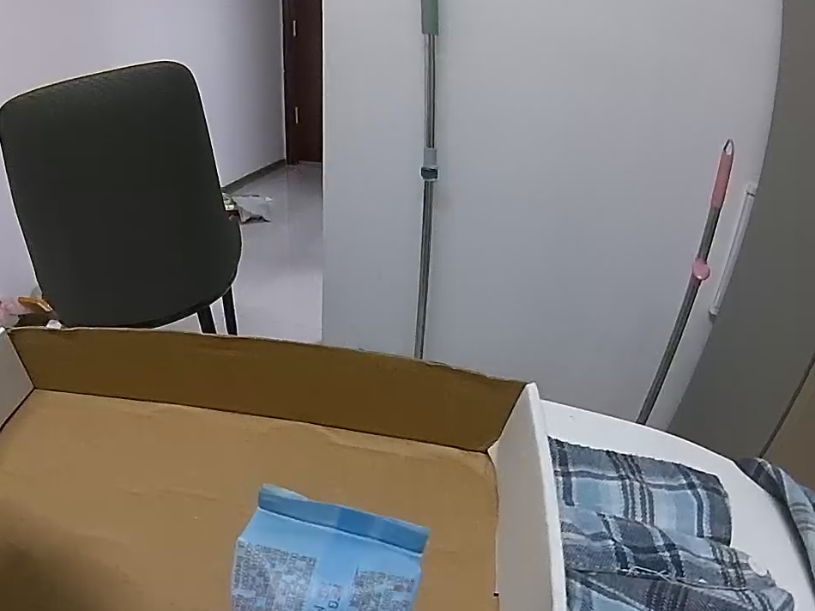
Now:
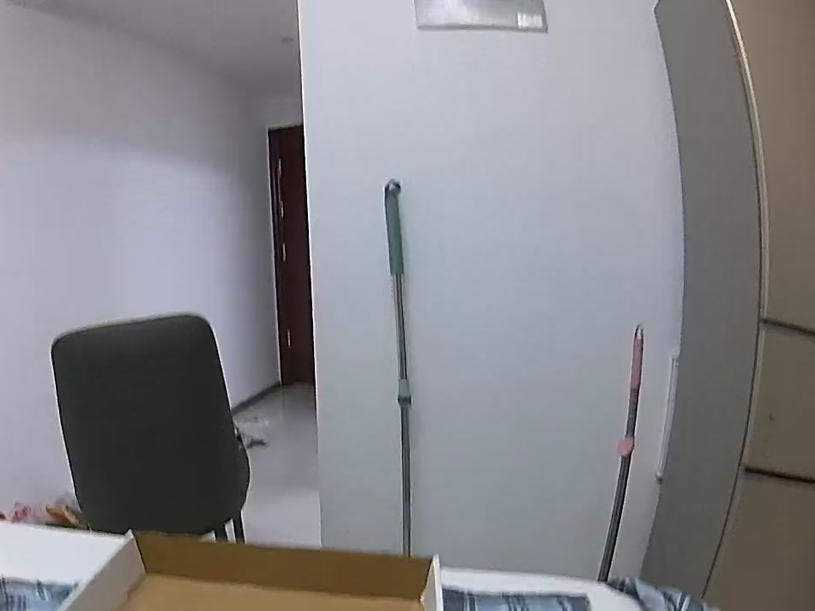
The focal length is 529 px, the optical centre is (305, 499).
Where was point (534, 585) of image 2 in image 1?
[643, 445]
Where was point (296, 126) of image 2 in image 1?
out of view
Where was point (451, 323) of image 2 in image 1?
[493, 96]
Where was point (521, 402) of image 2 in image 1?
[568, 196]
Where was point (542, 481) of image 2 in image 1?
[582, 289]
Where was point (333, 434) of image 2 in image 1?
[341, 206]
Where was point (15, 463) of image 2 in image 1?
out of view
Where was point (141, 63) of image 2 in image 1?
out of view
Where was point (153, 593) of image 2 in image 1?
[38, 423]
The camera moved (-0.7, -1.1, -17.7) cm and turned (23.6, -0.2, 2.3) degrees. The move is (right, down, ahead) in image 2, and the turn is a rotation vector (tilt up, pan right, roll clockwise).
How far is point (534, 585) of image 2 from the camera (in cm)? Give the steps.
In image 1: (643, 445)
Lens distortion: too large to triangulate
Estimated depth: about 40.6 cm
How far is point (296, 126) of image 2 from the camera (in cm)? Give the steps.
In image 1: out of view, so can't triangulate
Estimated depth: about 332.4 cm
